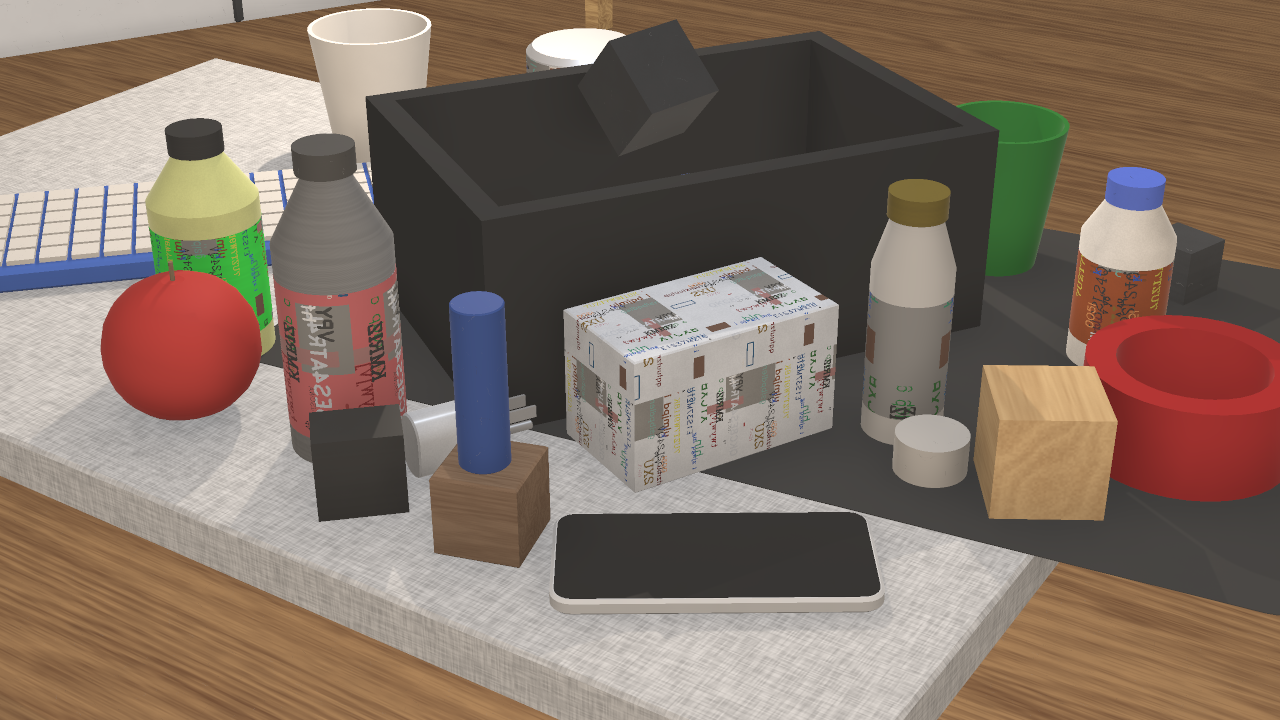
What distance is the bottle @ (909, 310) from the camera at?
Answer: 85 centimeters
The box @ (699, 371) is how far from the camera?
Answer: 84 centimeters
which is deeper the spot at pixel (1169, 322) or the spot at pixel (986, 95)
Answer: the spot at pixel (986, 95)
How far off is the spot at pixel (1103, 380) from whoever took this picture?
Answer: 85 centimeters
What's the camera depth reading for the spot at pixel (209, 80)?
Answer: 140 centimeters
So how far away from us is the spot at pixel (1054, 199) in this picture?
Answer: 296 centimeters
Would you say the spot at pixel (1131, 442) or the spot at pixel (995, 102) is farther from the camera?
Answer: the spot at pixel (995, 102)
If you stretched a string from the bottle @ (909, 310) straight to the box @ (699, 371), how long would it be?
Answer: 11 centimeters
